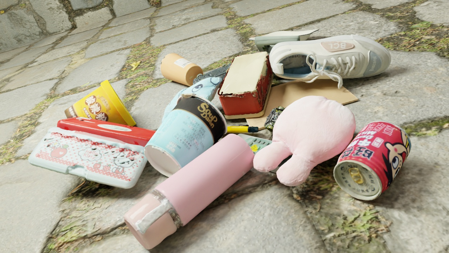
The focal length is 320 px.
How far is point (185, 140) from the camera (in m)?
0.498
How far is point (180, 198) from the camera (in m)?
0.416
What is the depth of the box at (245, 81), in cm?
67.7
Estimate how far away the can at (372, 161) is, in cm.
41.6
